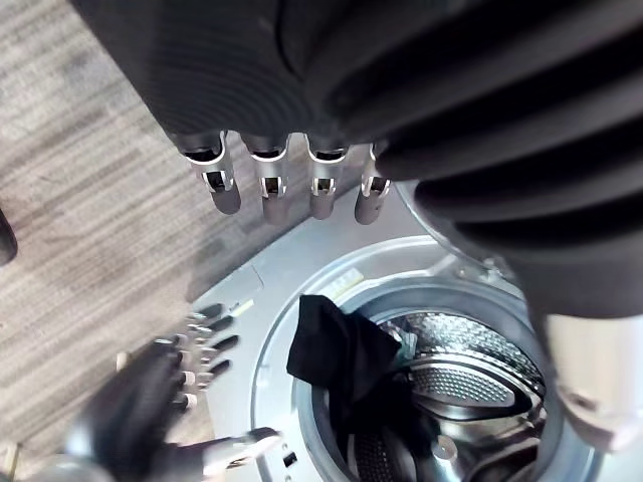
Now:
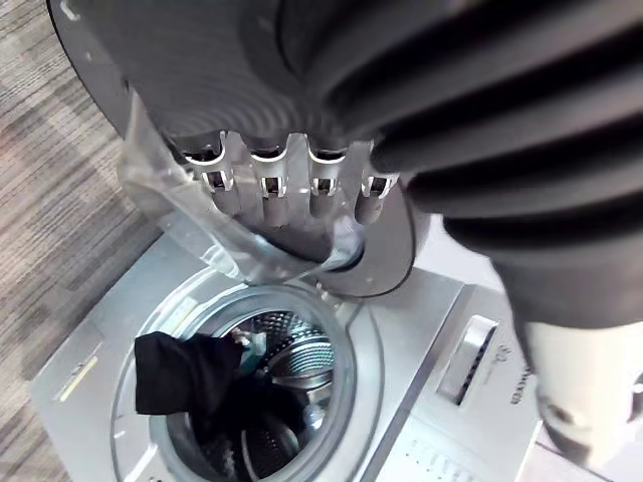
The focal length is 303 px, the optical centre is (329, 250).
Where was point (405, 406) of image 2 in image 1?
out of view
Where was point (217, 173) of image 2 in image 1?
on the gripper
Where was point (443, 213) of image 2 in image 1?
on the gripper
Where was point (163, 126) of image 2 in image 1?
on the gripper
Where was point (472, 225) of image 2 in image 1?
on the gripper
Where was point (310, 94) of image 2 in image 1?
on the gripper
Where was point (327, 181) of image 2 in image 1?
on the gripper
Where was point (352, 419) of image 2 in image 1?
out of view
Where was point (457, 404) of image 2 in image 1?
out of view
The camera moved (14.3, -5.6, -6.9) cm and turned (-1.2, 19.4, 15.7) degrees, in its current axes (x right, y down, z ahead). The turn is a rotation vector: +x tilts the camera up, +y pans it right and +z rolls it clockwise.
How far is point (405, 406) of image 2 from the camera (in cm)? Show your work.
In image 1: out of view, so can't triangulate
Depth ≈ 35.8 cm
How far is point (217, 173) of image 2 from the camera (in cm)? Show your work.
In image 1: it moves with the camera, so can't triangulate
Depth ≈ 13.4 cm
